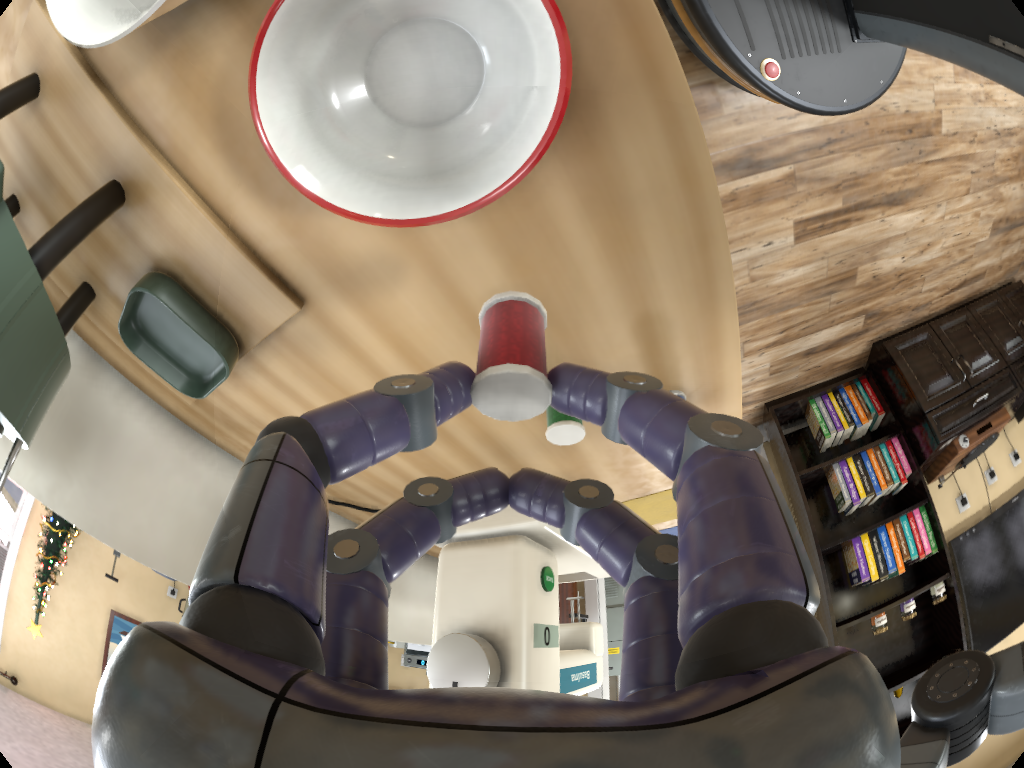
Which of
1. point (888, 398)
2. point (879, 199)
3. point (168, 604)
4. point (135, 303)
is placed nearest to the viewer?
point (135, 303)

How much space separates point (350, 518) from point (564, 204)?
1.991ft

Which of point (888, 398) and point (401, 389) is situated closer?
point (401, 389)

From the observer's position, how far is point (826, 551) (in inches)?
43.88

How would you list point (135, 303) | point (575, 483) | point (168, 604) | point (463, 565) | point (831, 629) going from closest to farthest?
point (575, 483)
point (135, 303)
point (463, 565)
point (831, 629)
point (168, 604)

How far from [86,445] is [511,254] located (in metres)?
0.522

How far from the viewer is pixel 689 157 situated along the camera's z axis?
15.9 cm

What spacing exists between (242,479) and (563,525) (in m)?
0.111

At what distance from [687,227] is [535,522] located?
0.331 meters

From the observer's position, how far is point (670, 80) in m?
0.128

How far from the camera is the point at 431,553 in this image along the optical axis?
2.430 feet

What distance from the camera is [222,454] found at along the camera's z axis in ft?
1.390

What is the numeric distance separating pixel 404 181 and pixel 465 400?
10.4cm

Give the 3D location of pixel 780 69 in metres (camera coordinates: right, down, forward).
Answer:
(0.498, -0.583, 0.401)

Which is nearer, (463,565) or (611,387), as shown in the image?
(611,387)

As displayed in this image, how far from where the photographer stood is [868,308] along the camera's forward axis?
1.093 m

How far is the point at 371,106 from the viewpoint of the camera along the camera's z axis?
136mm

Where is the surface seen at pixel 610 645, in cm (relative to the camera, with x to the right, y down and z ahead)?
(106.2, 281.9, 332.8)

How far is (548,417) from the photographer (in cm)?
28.4

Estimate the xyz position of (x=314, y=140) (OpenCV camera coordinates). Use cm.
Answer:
(-8.6, -10.6, 12.6)

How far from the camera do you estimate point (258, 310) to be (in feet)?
0.758

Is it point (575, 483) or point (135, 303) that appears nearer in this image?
point (575, 483)

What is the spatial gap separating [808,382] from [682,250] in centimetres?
186.1
